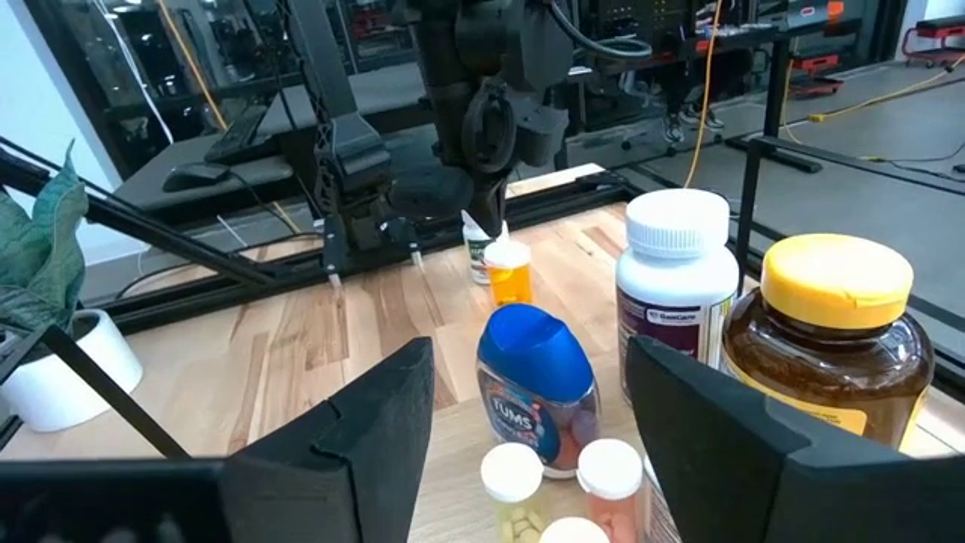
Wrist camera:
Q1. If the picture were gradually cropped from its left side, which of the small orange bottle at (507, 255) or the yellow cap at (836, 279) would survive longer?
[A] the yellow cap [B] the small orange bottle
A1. [A]

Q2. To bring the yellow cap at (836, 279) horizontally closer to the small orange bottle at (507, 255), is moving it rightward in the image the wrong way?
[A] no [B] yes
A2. [B]

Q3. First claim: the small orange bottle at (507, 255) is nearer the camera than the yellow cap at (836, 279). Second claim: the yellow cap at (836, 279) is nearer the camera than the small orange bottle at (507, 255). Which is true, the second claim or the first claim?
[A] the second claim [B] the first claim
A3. [A]

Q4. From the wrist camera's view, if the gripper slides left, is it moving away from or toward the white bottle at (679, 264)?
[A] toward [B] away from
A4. [B]

